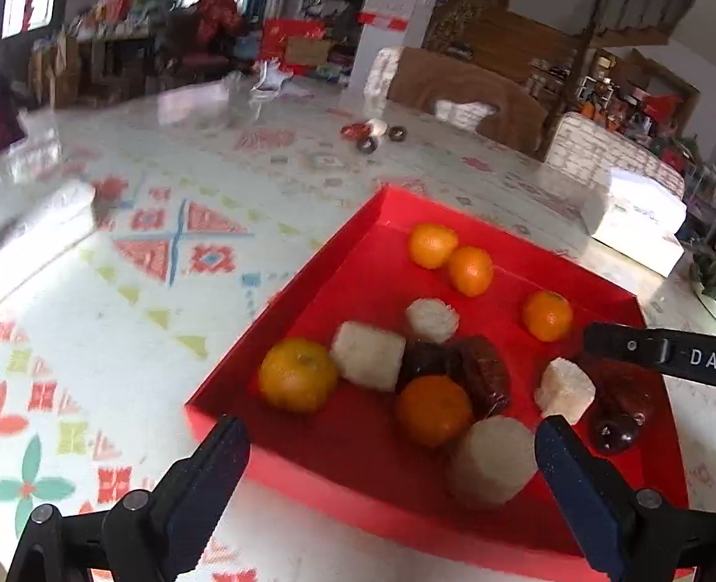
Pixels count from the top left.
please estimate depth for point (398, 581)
11.5 centimetres
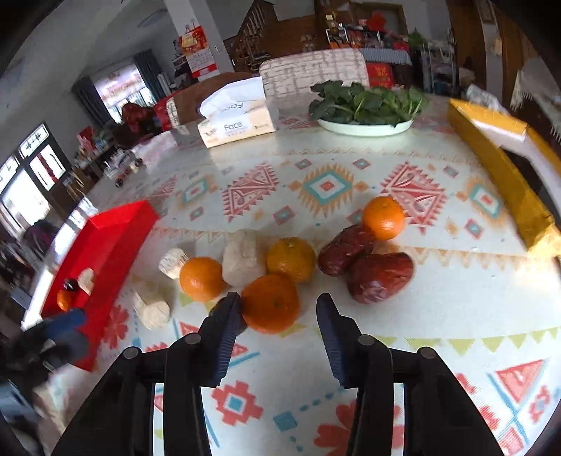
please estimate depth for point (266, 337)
13.5 centimetres
